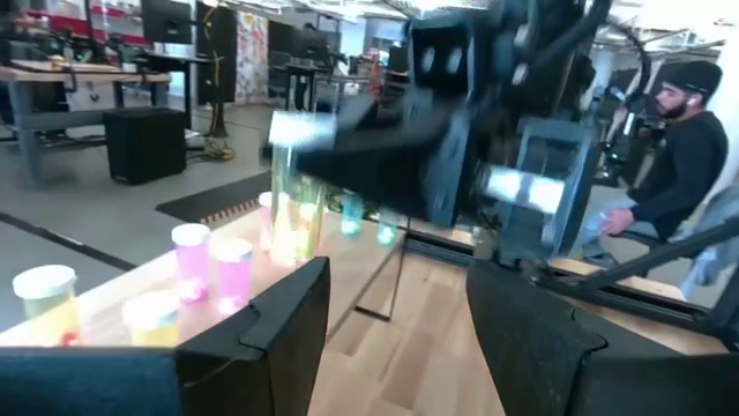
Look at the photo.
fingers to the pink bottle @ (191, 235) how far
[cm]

23.9 cm.

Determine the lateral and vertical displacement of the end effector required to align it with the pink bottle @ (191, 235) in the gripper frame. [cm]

It's 15.3 cm left and 6.3 cm down.

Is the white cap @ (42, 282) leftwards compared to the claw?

yep

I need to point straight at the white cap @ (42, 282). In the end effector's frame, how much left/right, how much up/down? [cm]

You'd move 20.4 cm left and 5.8 cm down.

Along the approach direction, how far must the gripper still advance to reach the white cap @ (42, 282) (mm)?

About 93 mm, forward only.

